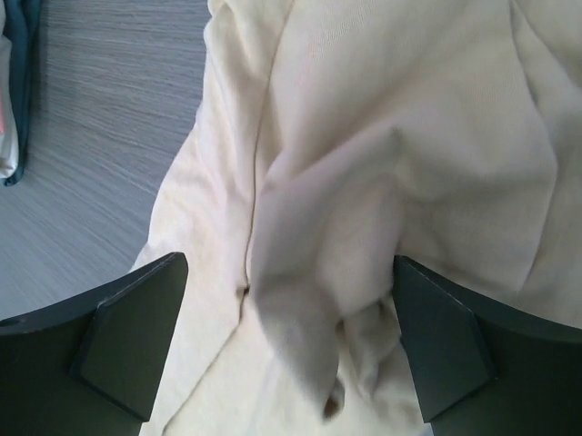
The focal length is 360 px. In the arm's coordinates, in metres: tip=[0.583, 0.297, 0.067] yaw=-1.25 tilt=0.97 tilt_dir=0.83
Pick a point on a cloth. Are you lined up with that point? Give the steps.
Cloth: at (368, 131)
Where the gripper would land if it went straight down: (285, 260)
Offset right in the picture ≈ 0.030 m
Offset up in the picture ≈ 0.052 m
Picture right, in the arm's axes = (cos(yaw), sin(yaw)) = (cos(-1.25), sin(-1.25)) = (0.315, -0.949)
Picture up, in the arm's axes = (-sin(yaw), cos(yaw)) = (0.949, 0.315)
Move = offset right × picture right + offset up × picture up = 0.030 × (0.315, -0.949) + 0.052 × (0.949, 0.315) = (0.059, -0.012) m
Target = tip + move = (0.583, 0.297) + (0.059, -0.012) = (0.642, 0.285) m
Distance to move = √(0.059² + (-0.012)²) = 0.060 m
Lined up (within 0.02 m)? 0.060 ≥ 0.02, so no
